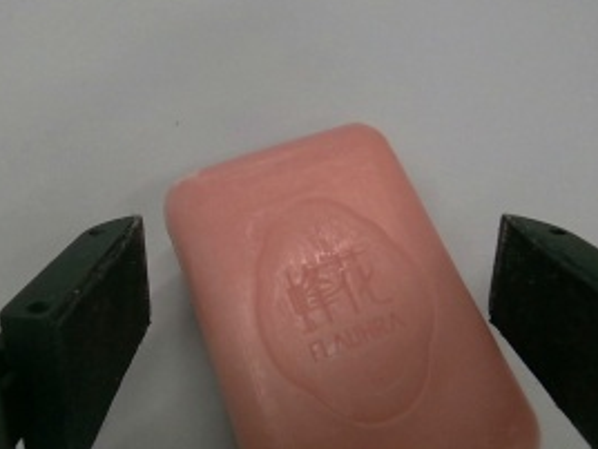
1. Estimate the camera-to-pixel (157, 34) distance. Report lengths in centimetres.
14.8 cm
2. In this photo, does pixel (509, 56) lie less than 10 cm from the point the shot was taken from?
no
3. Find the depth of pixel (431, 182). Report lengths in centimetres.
13.6 cm
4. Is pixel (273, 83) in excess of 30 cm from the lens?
no
